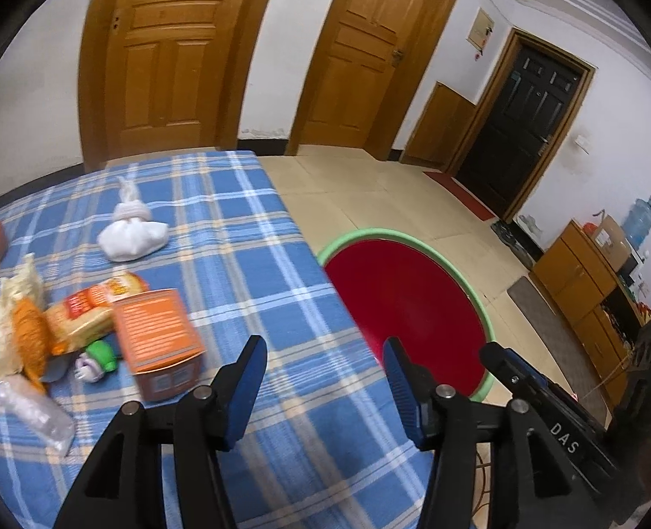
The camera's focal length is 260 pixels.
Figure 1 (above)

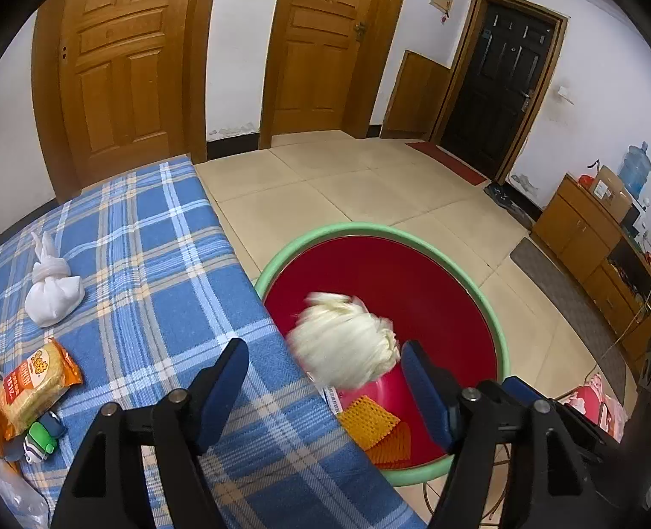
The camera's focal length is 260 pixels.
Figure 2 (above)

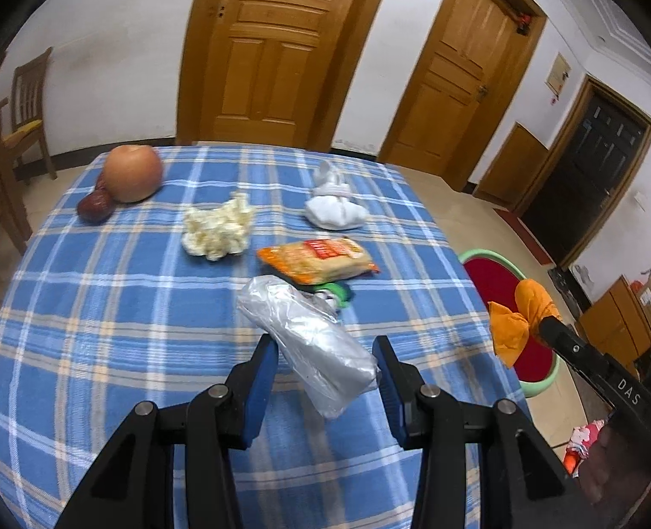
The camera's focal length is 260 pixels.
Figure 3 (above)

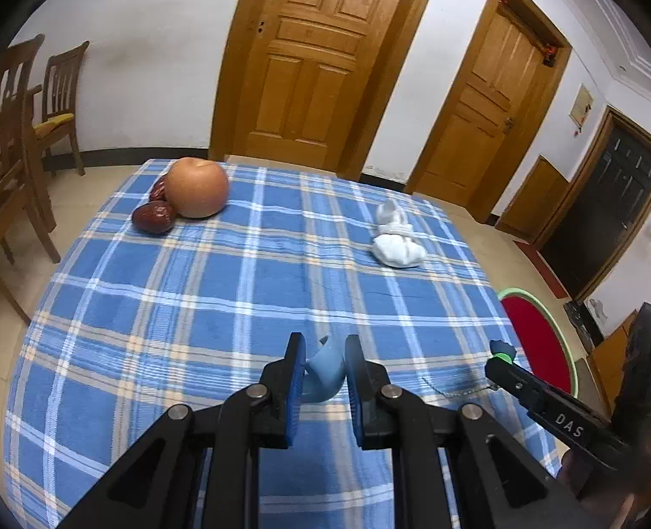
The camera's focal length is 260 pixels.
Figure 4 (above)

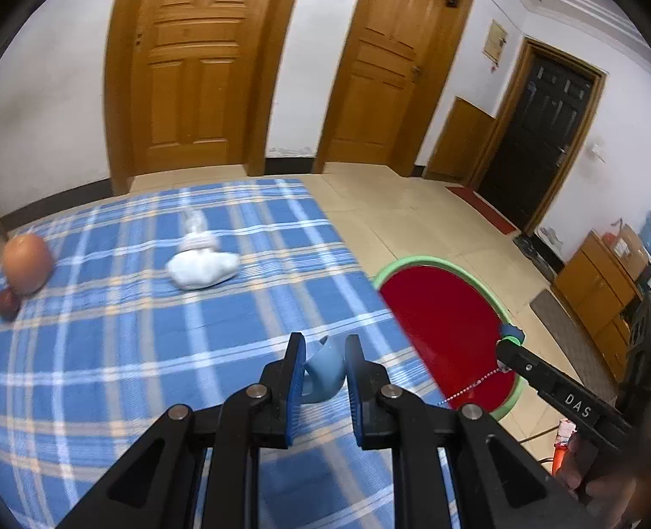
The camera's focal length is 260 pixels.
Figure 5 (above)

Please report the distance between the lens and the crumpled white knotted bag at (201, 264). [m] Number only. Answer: 0.22
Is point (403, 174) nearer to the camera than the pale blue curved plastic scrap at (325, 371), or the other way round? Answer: pale blue curved plastic scrap at (325, 371)
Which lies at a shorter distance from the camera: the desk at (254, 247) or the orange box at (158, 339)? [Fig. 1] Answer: orange box
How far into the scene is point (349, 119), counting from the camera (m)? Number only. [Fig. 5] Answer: 1.77
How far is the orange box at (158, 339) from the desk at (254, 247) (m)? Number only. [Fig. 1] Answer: 0.14
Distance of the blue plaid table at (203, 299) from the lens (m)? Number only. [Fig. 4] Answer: 0.20
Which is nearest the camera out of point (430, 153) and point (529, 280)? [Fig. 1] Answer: point (529, 280)
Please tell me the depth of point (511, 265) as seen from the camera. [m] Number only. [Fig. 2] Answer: 1.21
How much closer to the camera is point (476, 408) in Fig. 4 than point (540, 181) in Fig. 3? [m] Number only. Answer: 1.95
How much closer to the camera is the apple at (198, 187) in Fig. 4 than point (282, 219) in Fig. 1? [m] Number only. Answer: 0.04
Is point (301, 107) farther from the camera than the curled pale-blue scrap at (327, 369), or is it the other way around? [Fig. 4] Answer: point (301, 107)
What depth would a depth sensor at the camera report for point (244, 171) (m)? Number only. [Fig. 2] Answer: 1.36
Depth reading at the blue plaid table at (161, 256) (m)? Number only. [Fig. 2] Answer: 0.19
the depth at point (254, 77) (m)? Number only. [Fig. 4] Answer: 1.28
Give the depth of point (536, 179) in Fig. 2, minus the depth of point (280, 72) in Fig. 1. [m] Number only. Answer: 0.45
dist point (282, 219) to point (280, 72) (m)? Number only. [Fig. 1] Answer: 1.41
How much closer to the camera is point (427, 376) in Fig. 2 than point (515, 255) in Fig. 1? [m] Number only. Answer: 1.66
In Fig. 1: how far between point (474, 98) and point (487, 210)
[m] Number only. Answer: 1.20
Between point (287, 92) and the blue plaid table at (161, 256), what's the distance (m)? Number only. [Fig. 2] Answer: 1.83
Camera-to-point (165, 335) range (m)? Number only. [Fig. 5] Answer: 0.19
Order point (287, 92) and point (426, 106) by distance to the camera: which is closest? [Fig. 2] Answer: point (287, 92)
